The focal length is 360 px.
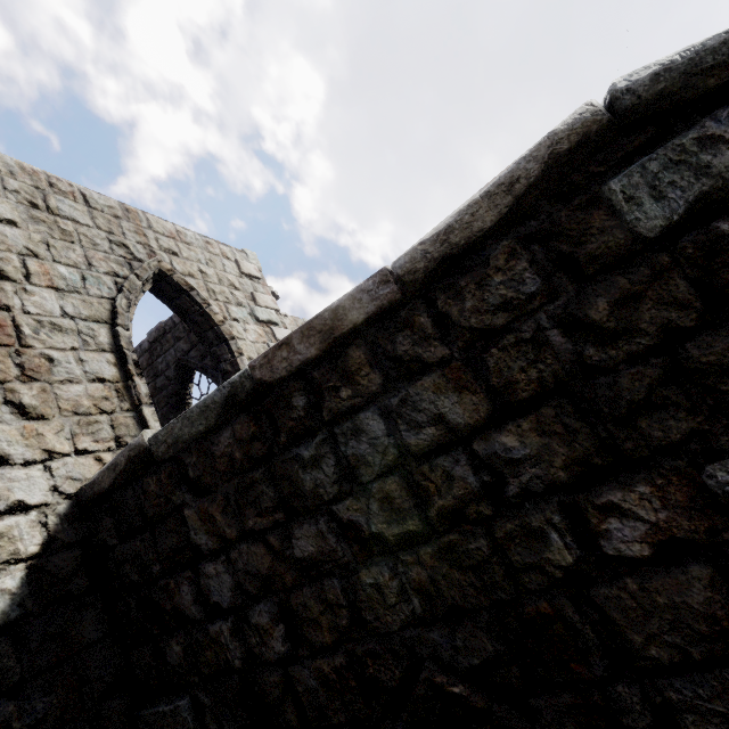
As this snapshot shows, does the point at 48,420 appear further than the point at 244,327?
No

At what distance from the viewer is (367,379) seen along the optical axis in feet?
7.31

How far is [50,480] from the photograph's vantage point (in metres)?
3.39

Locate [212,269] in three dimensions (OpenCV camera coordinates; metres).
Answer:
(-2.99, -1.87, 7.16)

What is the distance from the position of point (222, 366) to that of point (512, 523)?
549 cm

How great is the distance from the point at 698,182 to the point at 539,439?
1.30 metres

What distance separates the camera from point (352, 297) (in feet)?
7.34

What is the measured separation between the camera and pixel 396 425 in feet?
7.03

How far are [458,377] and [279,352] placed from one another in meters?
1.20

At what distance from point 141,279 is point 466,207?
528cm

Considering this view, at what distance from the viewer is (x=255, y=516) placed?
2.58 m

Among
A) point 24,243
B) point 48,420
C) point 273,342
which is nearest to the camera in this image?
point 48,420

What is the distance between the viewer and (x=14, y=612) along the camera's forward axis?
2.79 m

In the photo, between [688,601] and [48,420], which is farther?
[48,420]

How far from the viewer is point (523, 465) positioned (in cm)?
185

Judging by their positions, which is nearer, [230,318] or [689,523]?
[689,523]

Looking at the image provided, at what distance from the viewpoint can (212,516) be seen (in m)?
2.76

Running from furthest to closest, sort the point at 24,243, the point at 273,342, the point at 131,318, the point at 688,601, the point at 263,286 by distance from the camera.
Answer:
1. the point at 263,286
2. the point at 273,342
3. the point at 131,318
4. the point at 24,243
5. the point at 688,601

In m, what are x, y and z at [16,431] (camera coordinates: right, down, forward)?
(-3.21, 0.62, 3.37)

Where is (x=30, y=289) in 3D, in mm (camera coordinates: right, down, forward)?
(-3765, -840, 4105)

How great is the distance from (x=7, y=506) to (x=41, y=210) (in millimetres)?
3791

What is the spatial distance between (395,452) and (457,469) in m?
0.36

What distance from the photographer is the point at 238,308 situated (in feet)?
23.7
